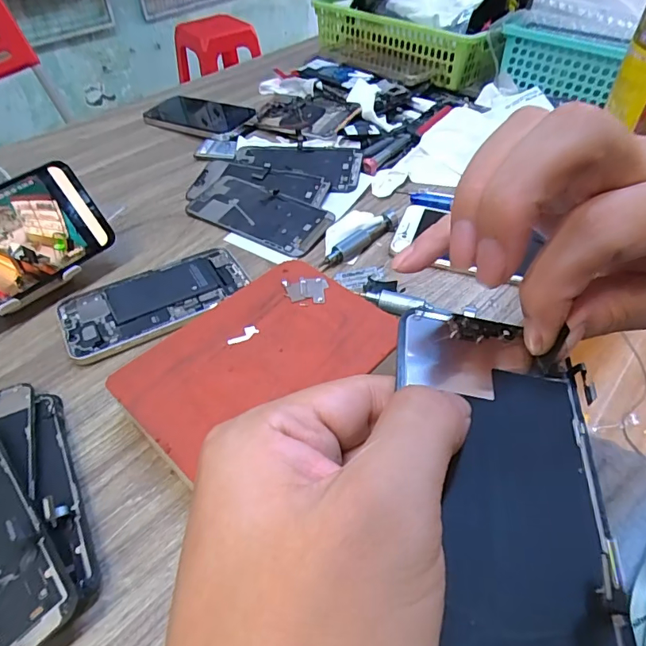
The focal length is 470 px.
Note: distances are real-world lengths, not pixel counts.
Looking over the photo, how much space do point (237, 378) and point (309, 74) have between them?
50.3 cm

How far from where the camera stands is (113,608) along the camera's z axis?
23.5 cm

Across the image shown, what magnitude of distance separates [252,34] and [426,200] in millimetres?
1914

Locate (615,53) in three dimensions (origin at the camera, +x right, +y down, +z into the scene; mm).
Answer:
(322, -296, 513)

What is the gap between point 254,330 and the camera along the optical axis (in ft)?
1.009

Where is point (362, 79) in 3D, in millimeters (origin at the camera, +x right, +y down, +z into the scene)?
(49, -306, 587)

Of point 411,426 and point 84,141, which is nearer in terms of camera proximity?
point 411,426

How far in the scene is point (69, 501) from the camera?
0.870ft

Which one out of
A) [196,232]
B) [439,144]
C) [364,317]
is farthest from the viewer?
[439,144]

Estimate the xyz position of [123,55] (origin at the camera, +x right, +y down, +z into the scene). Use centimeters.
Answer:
(-91.5, -122.4, 213.8)

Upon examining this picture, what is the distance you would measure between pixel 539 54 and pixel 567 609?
61.3 cm

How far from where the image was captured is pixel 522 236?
0.142 m

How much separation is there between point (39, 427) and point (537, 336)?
29.6cm

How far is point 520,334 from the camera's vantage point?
18.9 cm

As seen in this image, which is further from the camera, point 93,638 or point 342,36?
point 342,36

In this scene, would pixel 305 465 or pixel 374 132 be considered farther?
pixel 374 132

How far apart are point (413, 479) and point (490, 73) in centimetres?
72.3

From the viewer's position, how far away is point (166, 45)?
7.406ft

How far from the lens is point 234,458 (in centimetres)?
12.8

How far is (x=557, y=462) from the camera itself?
15.7 cm

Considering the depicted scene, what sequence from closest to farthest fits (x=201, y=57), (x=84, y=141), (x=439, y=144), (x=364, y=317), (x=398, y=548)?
(x=398, y=548), (x=364, y=317), (x=439, y=144), (x=84, y=141), (x=201, y=57)

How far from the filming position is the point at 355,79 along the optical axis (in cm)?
58.9

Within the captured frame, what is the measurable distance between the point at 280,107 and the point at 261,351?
42.1cm
